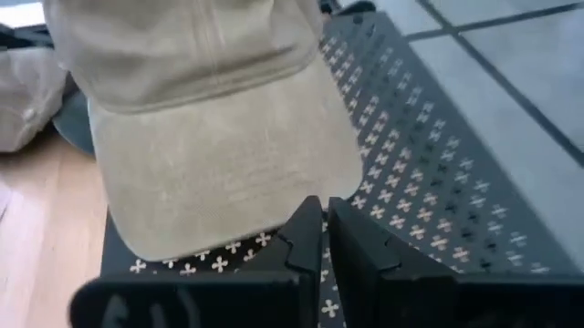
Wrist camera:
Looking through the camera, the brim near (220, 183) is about 160 mm away.
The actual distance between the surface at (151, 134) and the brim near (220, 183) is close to 49 mm.
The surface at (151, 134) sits 165 mm from the camera.
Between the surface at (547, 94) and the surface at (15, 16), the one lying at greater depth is the surface at (547, 94).
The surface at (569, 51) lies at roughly 1746 mm from the camera.
